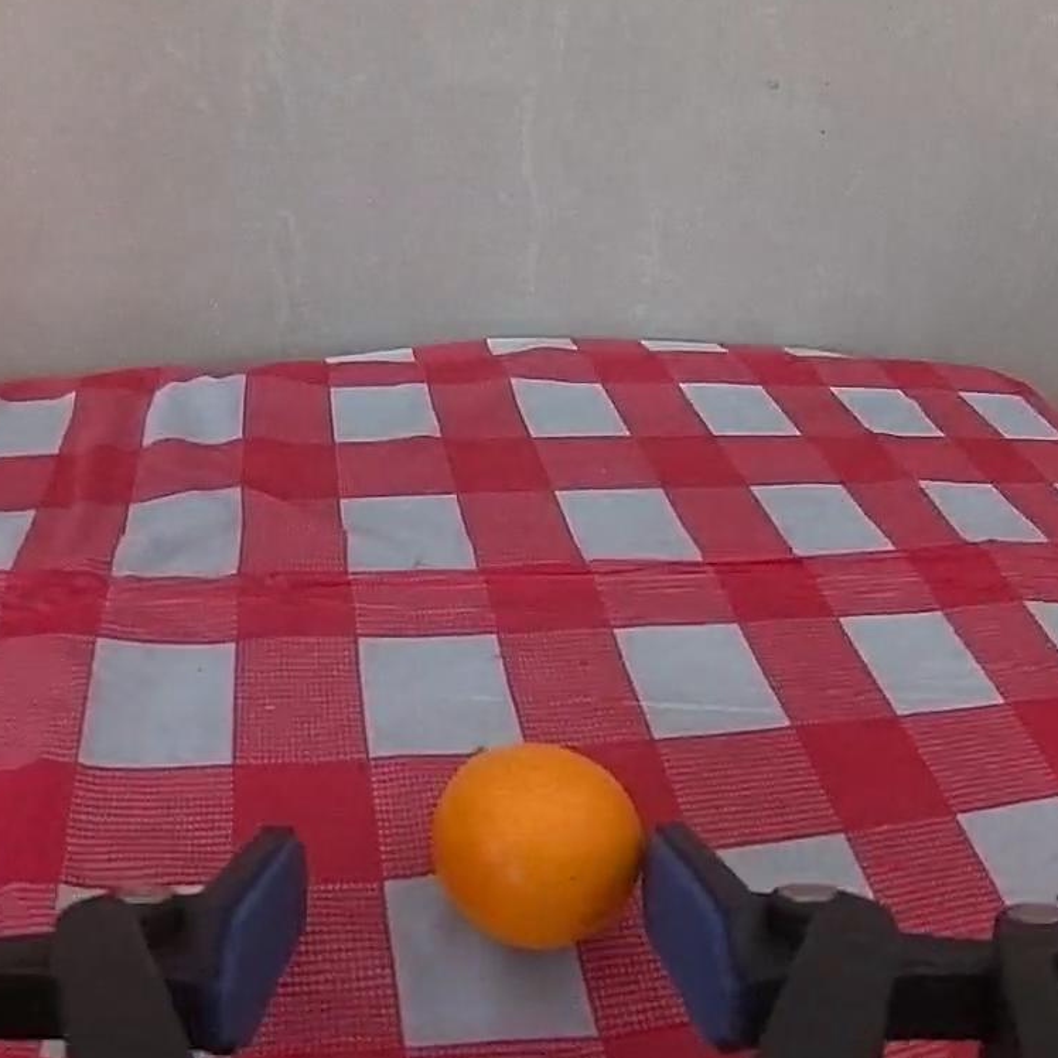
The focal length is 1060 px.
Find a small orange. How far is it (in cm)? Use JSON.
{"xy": [538, 839], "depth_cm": 12.7}
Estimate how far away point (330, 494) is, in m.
0.26
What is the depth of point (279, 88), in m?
0.30
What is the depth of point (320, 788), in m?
0.18
